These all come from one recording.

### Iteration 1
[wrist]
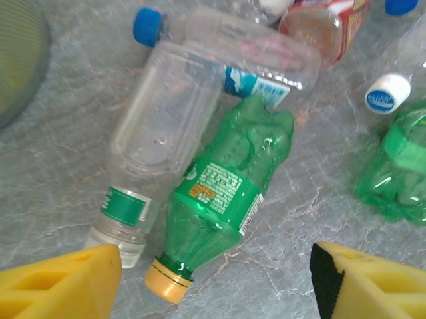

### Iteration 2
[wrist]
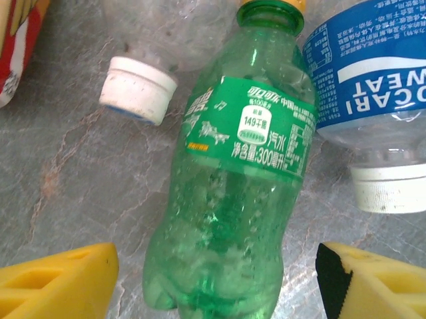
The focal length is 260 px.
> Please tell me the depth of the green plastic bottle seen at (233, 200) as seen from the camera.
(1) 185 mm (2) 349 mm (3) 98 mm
(3)
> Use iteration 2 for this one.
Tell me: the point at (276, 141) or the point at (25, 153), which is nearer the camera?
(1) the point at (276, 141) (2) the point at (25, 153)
(1)
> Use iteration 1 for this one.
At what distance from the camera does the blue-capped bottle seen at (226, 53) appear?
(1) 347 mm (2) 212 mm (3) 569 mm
(2)
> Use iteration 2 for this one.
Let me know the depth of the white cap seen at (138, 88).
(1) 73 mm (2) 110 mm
(2)
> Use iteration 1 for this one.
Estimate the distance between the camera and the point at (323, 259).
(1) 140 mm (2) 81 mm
(2)
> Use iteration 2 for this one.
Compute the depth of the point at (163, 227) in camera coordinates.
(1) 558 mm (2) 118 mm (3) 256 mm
(2)
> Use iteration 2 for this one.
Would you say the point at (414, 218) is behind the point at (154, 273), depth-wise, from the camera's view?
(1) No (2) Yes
(2)
